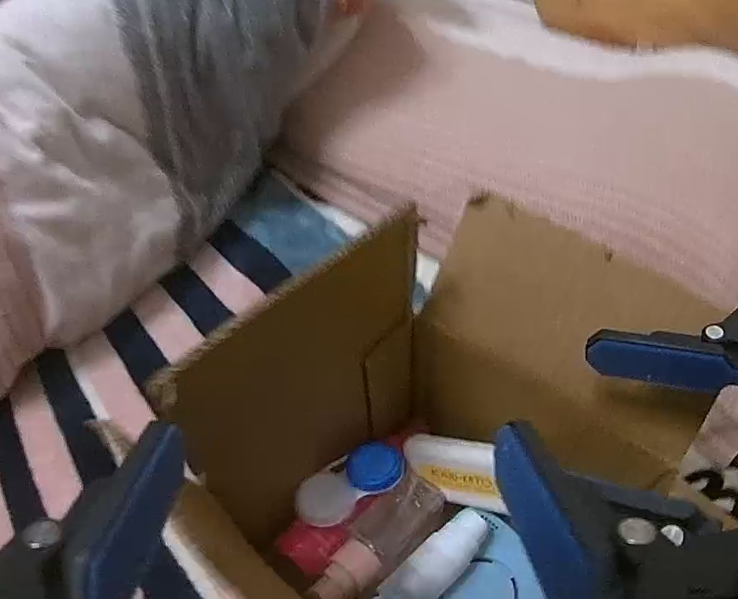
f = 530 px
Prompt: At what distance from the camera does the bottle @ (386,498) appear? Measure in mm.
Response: roughly 262 mm

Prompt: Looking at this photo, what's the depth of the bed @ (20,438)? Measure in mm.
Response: roughly 333 mm

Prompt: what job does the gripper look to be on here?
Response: picking or packing small toiletries

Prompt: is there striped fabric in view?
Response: Yes, there's fabric with dark and pink stripes.

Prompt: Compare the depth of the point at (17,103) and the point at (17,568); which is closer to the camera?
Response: the point at (17,568)

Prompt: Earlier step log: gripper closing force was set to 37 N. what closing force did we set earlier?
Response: 37 N

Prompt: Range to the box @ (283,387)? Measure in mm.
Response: roughly 207 mm

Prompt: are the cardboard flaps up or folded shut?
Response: The flaps are up and the carton is open.

